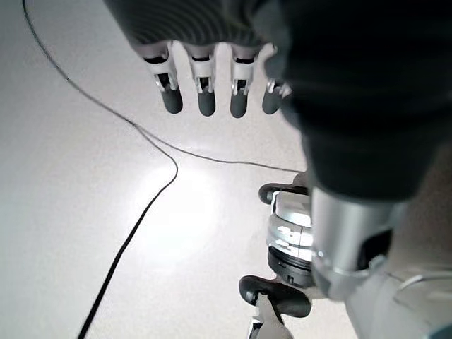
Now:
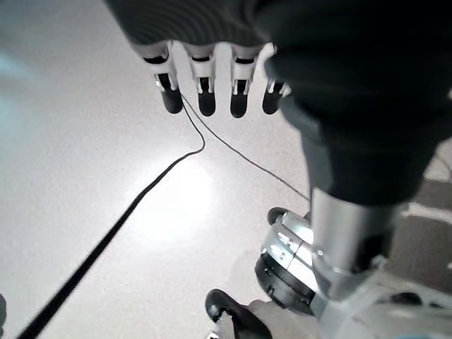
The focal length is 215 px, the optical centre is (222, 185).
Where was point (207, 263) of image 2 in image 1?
[225, 261]
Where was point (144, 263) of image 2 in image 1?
[170, 288]
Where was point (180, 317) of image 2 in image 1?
[223, 317]
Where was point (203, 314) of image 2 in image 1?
[241, 304]
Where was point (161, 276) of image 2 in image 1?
[190, 291]
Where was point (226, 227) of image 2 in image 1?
[227, 223]
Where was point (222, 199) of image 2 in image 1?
[213, 199]
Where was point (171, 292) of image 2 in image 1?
[205, 300]
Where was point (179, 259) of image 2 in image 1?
[199, 270]
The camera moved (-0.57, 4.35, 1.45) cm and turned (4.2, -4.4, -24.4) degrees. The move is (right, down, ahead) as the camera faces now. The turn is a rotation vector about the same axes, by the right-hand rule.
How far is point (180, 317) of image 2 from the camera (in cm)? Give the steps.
Match in image 1: (223, 317)
Lens distortion: small
With the camera's turn undone = (223, 317) rotated by (-4.2, 4.4, 24.4) degrees = (179, 330)
Disparity in y = 330 − 317 = 13 px
Pixels from centre = 330 − 185 = 145 px
Depth = (focal length × move down − pixels from centre × move ahead) ÷ disparity = (215 × 4.35 − 145 × 1.45) ÷ 13 = (935.25 − 210.25) ÷ 13 = 725 ÷ 13 = 55.8 cm
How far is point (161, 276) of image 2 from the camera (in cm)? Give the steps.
Match in image 1: (190, 291)
Lens distortion: small
With the camera's turn undone = (190, 291) rotated by (-4.2, 4.4, 24.4) degrees = (160, 289)
Disparity in y = 289 − 276 = 13 px
Pixels from centre = 289 − 185 = 104 px
Depth = (focal length × move down − pixels from centre × move ahead) ÷ disparity = (215 × 4.35 − 104 × 1.45) ÷ 13 = (935.25 − 150.8) ÷ 13 = 784.45 ÷ 13 = 60.3 cm
